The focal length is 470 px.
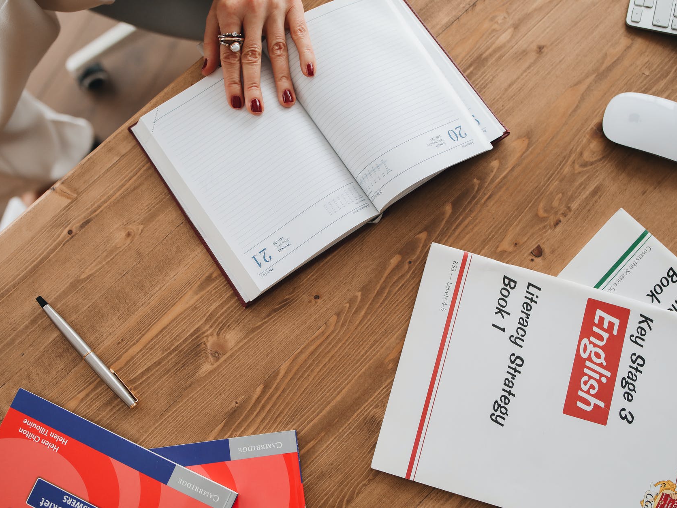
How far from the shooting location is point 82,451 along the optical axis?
21.2 inches

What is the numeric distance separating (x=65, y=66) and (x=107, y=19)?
200 mm

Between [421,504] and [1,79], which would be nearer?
[421,504]

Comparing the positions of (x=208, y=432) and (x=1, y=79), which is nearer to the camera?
(x=208, y=432)

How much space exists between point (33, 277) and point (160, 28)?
51 cm

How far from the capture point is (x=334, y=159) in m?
0.59

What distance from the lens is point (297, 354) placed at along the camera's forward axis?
58cm

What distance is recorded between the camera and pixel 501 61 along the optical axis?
2.12ft

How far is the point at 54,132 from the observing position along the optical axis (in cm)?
97

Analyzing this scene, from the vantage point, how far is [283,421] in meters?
0.56

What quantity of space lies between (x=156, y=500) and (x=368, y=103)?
0.52m

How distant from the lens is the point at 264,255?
561 mm

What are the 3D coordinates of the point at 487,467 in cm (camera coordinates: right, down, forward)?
(17, 24, 54)

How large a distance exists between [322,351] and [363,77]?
342mm

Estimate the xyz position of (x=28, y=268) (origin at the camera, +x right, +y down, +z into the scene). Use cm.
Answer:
(-39, 2, 58)

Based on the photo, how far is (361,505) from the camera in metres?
0.55

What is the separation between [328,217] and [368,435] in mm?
264

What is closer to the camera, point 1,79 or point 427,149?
point 427,149

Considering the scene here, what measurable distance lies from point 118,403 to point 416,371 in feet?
1.19

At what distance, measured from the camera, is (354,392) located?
0.57m

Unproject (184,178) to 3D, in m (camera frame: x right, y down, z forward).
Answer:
(-0.19, -0.09, 0.59)
